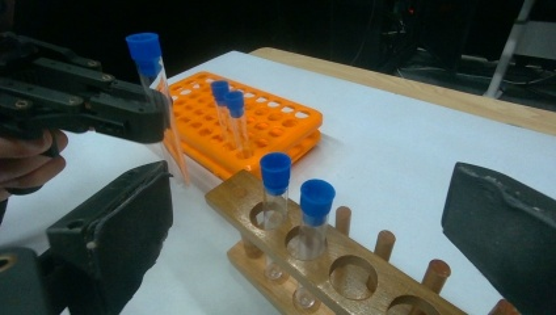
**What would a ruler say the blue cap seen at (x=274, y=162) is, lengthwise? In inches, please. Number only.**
0.9

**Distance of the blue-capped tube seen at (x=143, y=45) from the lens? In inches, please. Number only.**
5.8

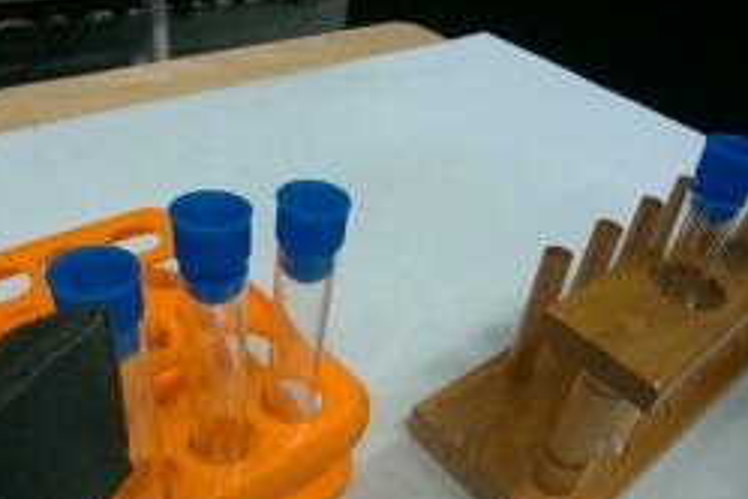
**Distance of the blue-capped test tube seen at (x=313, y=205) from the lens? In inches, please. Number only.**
5.6

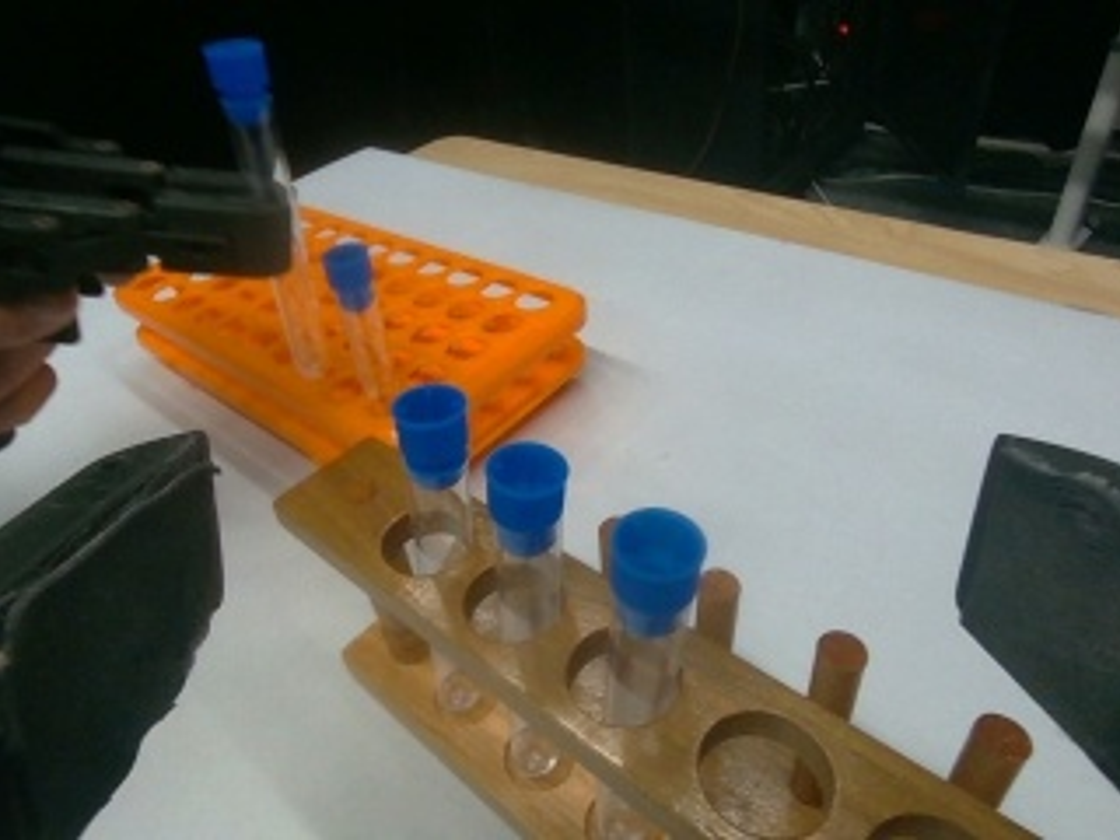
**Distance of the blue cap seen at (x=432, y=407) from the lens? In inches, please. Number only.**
6.5

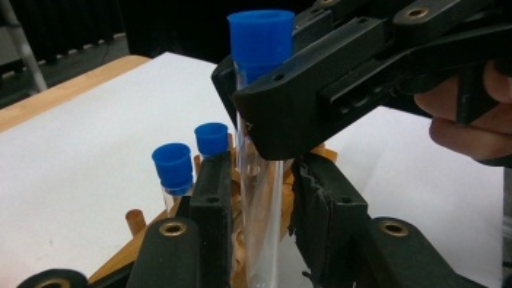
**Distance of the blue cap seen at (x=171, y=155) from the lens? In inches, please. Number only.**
5.3

